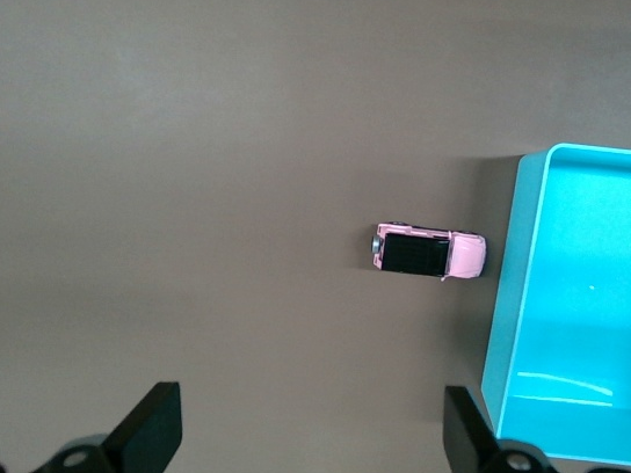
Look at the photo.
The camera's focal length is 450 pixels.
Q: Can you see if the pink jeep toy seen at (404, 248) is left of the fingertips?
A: no
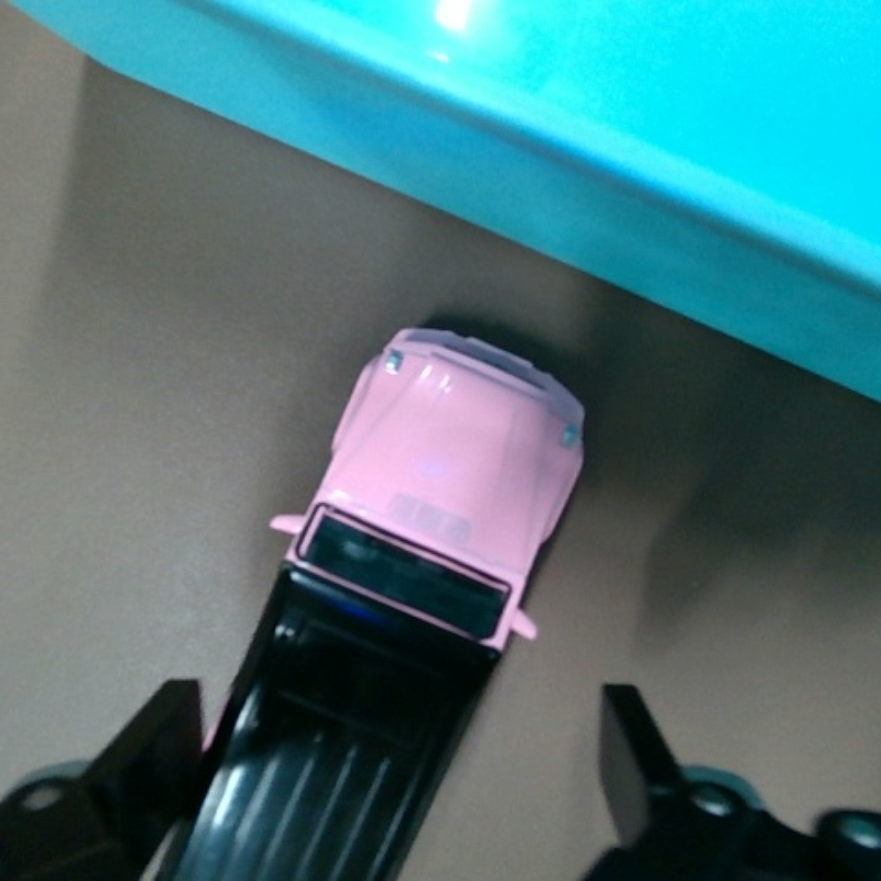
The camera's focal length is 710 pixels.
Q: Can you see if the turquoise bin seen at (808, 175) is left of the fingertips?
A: no
